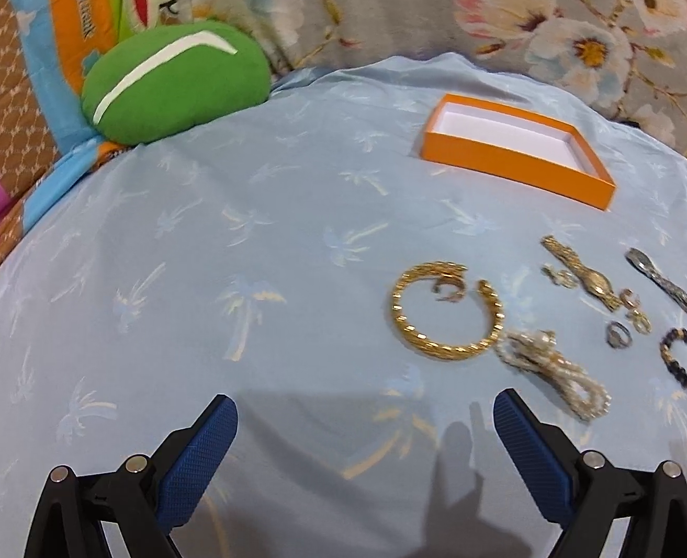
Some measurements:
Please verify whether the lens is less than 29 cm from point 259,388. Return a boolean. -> true
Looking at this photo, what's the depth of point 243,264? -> about 19.7 cm
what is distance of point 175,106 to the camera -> about 41.6 cm
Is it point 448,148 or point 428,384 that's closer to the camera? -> point 428,384
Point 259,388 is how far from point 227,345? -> about 3.1 cm
